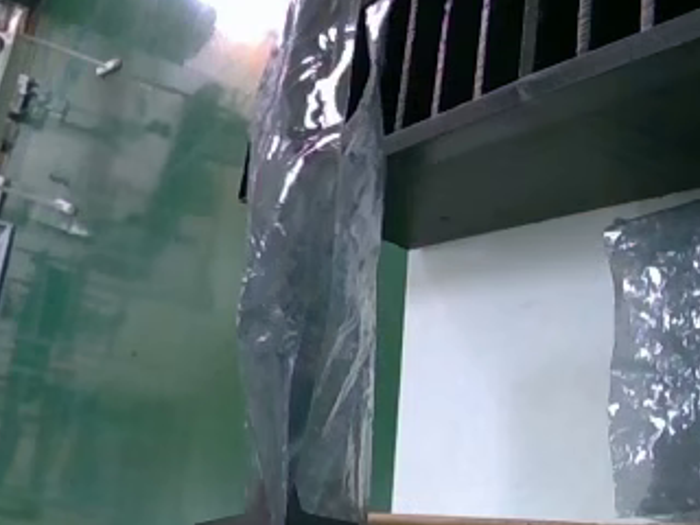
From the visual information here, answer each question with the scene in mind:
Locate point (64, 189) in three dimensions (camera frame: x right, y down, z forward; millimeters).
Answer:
(-1850, -471, 5384)

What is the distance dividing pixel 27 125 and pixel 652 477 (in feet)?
23.957

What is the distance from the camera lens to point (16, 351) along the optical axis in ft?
17.660

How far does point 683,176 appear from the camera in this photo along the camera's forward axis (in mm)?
503

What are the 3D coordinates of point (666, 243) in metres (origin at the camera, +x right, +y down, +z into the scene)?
(0.177, -0.012, 0.511)

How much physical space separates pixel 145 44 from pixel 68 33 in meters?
2.204

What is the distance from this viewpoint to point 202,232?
3.267 meters

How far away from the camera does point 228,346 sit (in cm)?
283.0

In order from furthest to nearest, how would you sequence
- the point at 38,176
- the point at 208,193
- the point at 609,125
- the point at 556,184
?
1. the point at 38,176
2. the point at 208,193
3. the point at 556,184
4. the point at 609,125

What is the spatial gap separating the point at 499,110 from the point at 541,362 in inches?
7.82

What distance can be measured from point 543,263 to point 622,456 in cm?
14.8

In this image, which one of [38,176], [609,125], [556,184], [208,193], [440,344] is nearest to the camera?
[609,125]

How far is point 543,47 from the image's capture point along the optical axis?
48.6 centimetres

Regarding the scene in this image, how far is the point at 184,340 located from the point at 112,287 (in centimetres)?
103.3

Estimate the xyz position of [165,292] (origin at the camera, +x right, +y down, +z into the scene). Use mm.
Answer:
(-746, 118, 3420)

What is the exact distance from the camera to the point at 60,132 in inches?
233.31

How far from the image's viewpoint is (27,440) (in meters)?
4.614

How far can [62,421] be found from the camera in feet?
13.657

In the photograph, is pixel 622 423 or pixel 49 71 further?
pixel 49 71

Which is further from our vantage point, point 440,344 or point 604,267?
point 440,344

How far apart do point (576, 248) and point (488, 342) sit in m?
0.094

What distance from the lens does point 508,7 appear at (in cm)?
53.1

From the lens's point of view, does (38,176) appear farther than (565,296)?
Yes
